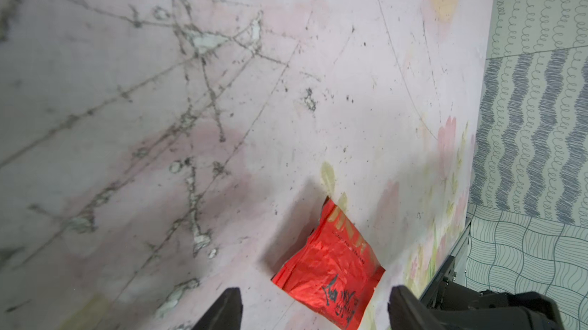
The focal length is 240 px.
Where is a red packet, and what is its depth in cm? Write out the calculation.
Pixel: (331, 276)
Endpoints: (311, 309), (361, 235)
Size in the image = √((361 − 311)² + (309 − 235)²) = 89 px
Physical size ≈ 5.3 cm
Distance from the camera = focal length × physical size ÷ size in the image = 240 × 5.3 ÷ 89 = 14.3 cm
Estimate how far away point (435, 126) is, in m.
0.32
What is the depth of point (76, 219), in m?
0.07
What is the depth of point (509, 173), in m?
0.59
